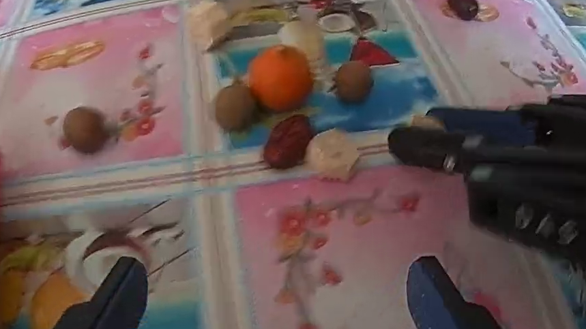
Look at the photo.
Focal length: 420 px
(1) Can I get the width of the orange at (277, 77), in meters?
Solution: about 0.031 m
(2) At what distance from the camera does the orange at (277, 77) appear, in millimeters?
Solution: about 200 mm
